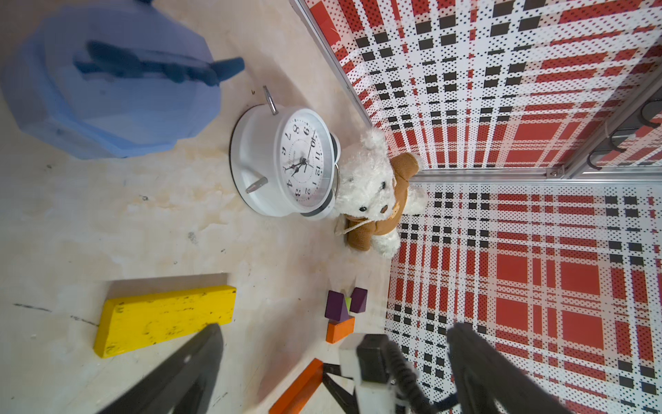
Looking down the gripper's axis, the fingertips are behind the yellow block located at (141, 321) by 1.6 in.
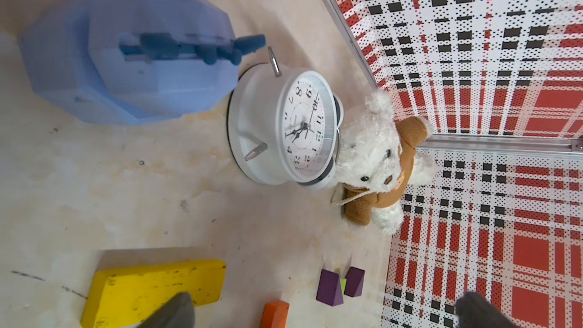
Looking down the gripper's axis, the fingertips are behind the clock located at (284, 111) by 5.9 in.
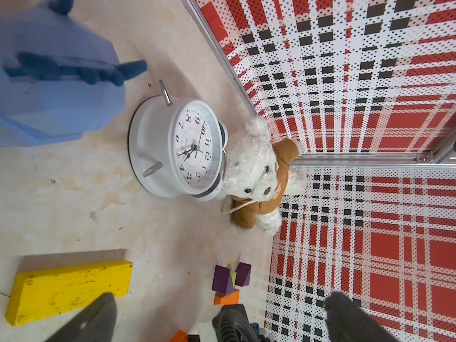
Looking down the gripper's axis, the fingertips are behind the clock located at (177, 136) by 6.4 in.
